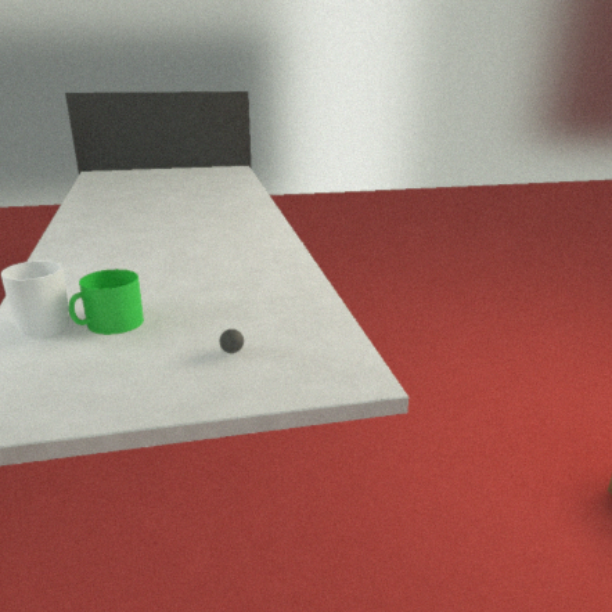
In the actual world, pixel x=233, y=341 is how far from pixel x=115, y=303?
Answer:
8.7 inches
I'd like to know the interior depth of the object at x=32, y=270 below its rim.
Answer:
3.9 inches
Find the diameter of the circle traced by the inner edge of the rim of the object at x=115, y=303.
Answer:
3.7 inches
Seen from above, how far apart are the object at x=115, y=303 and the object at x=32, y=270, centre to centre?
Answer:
4.7 inches
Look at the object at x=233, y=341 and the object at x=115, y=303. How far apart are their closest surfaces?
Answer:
7.0 inches
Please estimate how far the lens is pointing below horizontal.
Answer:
24 deg
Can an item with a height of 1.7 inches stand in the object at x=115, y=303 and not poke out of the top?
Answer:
Yes
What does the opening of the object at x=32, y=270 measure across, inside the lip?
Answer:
3.4 inches
